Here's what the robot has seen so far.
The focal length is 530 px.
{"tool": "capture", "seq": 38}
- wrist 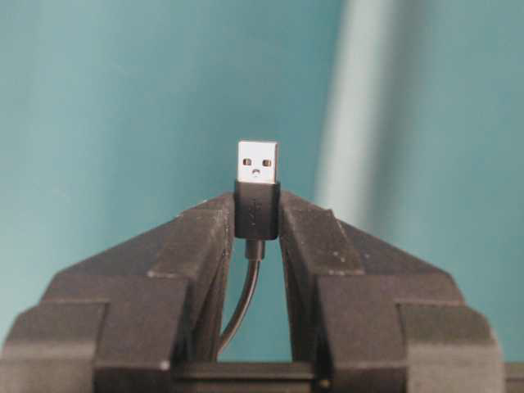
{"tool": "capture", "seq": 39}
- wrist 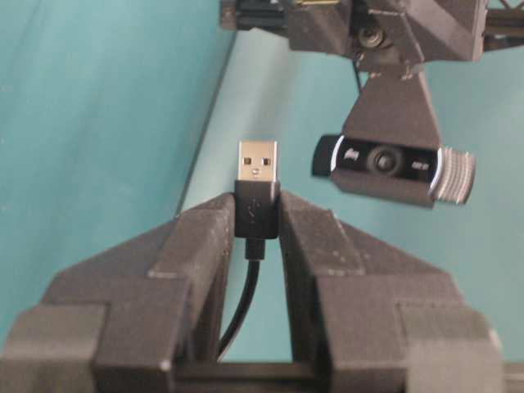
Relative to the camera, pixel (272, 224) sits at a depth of 6.3 inches.
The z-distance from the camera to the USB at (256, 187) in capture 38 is 6.3 inches.
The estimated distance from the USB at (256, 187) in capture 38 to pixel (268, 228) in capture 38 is 0.5 inches.
